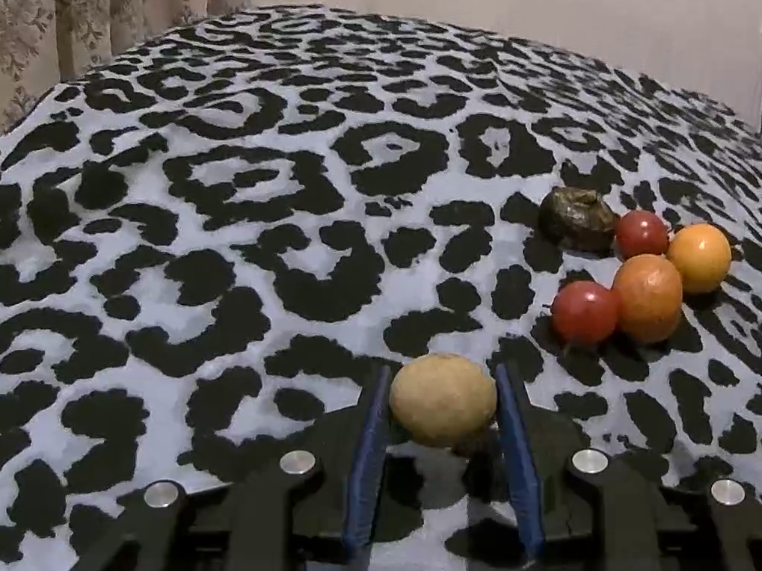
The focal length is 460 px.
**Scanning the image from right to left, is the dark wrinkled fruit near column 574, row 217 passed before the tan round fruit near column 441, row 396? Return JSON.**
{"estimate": "yes"}

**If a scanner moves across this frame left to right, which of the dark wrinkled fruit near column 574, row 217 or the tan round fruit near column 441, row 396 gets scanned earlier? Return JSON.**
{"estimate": "the tan round fruit"}

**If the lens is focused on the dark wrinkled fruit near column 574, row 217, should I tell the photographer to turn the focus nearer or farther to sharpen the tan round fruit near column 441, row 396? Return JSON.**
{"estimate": "nearer"}

